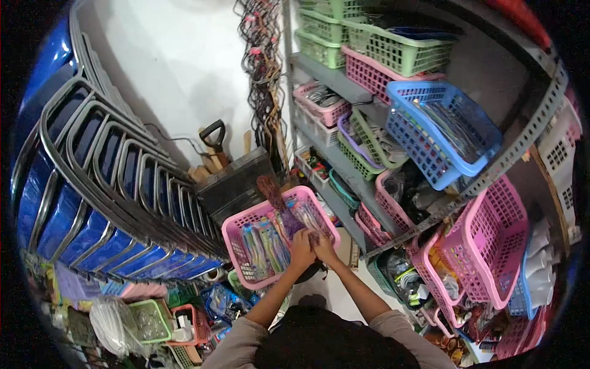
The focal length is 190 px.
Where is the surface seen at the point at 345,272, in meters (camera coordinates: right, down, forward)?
(0.132, 0.254, 0.480)

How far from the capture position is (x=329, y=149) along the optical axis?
1056 millimetres

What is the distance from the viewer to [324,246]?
1.840 feet

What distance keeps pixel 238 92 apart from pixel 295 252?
2.717 feet

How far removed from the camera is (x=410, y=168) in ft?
2.566

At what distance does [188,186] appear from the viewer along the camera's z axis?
0.817 meters

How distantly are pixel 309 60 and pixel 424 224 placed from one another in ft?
2.765

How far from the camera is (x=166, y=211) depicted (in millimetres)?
518

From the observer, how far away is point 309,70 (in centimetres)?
77.2

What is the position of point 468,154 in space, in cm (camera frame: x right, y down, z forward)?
(44.0, -7.4, 33.4)

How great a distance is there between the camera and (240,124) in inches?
40.91

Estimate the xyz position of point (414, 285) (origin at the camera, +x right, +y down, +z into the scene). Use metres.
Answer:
(0.705, 0.628, 0.865)

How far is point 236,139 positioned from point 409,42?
41.69 inches

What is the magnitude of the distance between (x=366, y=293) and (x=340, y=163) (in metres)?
0.726

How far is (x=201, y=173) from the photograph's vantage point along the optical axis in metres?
0.927

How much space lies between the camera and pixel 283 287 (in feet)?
1.465

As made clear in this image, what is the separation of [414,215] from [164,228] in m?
0.920
